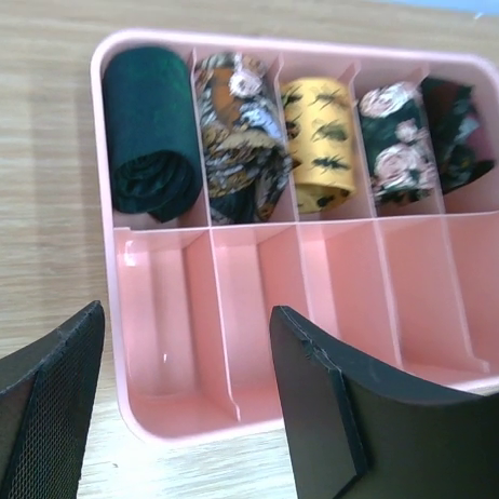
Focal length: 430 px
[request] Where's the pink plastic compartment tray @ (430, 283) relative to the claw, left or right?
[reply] right
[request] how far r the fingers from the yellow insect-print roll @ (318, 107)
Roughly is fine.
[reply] 19 centimeters
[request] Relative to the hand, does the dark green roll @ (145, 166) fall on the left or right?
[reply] left
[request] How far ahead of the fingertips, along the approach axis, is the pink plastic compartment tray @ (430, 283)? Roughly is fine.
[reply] 11 centimeters
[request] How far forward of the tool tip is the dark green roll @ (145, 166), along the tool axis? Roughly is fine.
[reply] 15 centimeters
